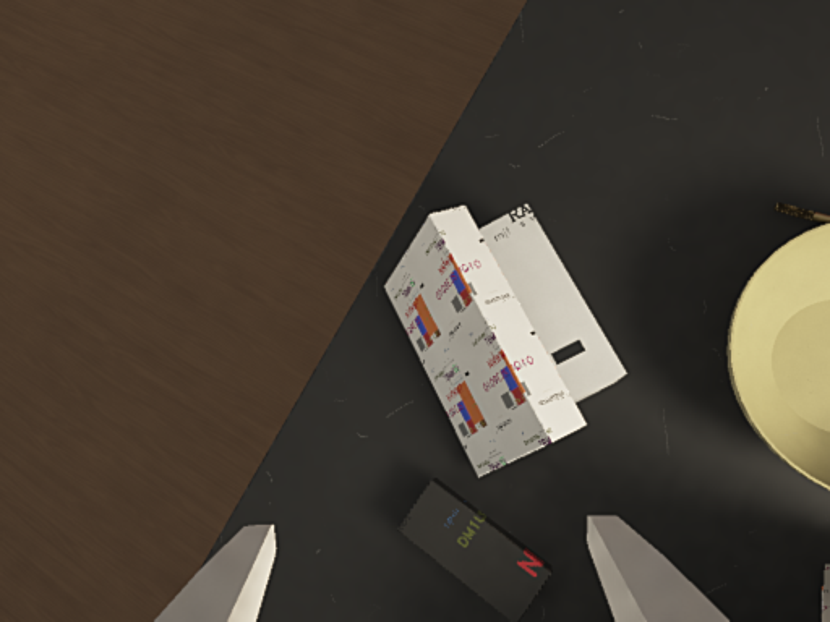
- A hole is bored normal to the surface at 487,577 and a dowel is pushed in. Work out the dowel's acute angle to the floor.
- About 90°
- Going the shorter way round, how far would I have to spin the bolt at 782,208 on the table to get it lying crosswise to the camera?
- About 22°
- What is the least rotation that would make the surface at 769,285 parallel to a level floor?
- About 50°
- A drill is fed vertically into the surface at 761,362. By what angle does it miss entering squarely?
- About 34°
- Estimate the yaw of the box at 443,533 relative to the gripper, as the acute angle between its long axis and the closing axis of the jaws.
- About 37°
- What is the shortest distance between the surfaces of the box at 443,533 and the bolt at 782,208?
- About 25.3 centimeters
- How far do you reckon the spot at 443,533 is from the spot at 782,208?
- About 28.2 centimeters
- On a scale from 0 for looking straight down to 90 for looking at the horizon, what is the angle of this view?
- About 16°
